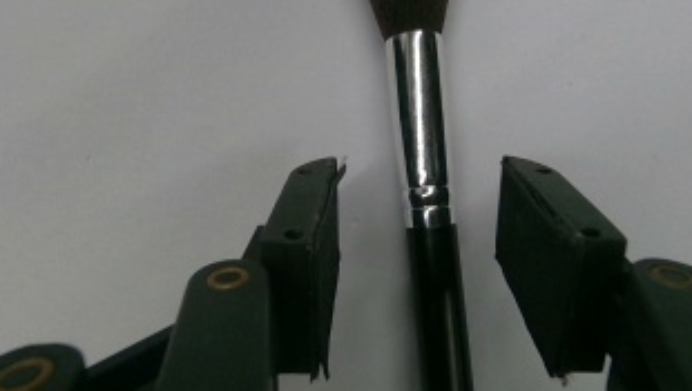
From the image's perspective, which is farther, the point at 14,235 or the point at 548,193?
the point at 14,235

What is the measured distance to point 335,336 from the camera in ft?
0.399

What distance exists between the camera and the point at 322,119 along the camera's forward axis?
124 mm

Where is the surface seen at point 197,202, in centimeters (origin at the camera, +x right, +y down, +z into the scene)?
(-3.8, 0.2, 12.6)

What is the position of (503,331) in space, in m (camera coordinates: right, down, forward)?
(0.039, 0.033, 0.118)

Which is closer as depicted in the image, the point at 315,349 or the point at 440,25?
the point at 315,349

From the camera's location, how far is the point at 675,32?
117mm

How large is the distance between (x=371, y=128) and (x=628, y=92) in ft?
0.216

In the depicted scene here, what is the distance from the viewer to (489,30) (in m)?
0.121

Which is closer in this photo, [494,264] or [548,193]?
[548,193]

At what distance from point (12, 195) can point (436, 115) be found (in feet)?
0.365

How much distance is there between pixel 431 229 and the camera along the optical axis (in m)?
0.108

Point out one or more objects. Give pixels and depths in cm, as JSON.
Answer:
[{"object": "makeup brush", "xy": [420, 126], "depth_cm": 10.6}]

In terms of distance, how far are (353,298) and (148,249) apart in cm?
5.4

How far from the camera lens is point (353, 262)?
122 millimetres

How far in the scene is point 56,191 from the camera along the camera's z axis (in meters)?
0.129

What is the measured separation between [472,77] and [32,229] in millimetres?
120

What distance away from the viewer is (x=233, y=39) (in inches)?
5.00
